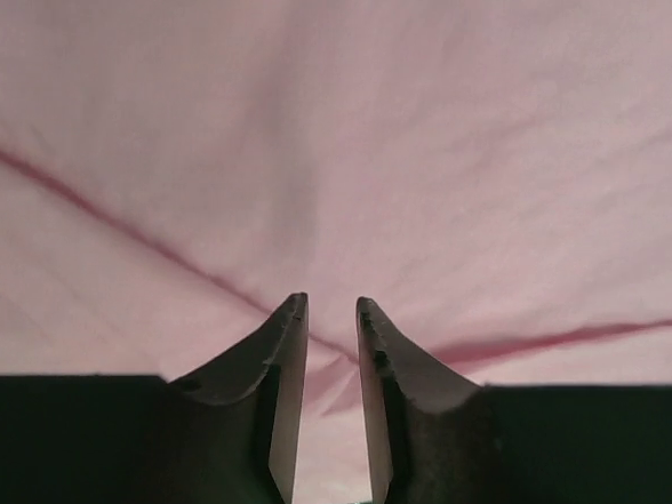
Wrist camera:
Measured from the camera, the farther of the surface at <572, 288> and the surface at <605, 502> is the surface at <572, 288>.
Comparing how far the surface at <297, 472> and the surface at <589, 440> are from the camera, the farther is the surface at <297, 472>.
Of the surface at <623, 22> and the surface at <276, 1>, the shallower in depth is the surface at <276, 1>.
